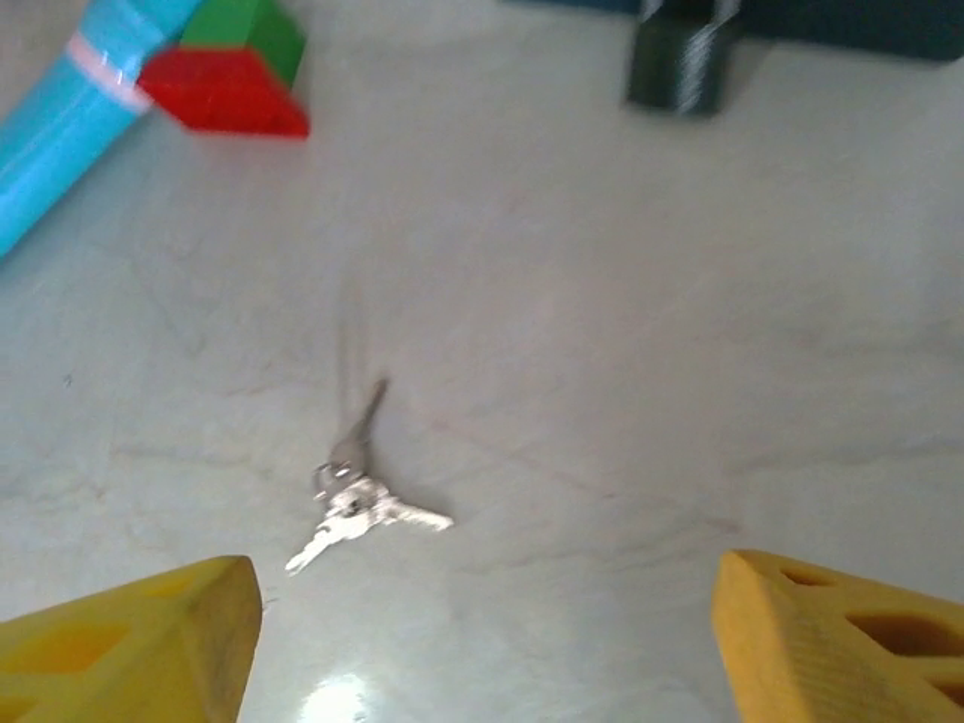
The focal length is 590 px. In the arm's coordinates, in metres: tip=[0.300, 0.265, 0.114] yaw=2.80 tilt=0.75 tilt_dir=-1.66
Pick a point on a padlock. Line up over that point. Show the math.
Padlock: pixel (677, 65)
Spot straight below the gripper: (556, 555)
Error right in the image: about 0.048 m
Error up in the image: about 0.150 m
Image right, in the arm's axes = (cos(yaw), sin(yaw)) = (cos(2.80), sin(2.80)) = (-0.942, 0.335)
Image up, in the arm's axes = (-sin(yaw), cos(yaw)) = (-0.335, -0.942)
Move = error right * image right + error up * image up = 0.048 * (-0.942, 0.335) + 0.150 * (-0.335, -0.942) = (-0.095, -0.125) m
New position = tip + move = (0.300, 0.265) + (-0.095, -0.125) = (0.205, 0.140) m
Distance to move = sqrt((-0.095)^2 + (-0.125)^2) = 0.157 m
Lined up already (within 0.02 m)? 0.157 >= 0.02, so no
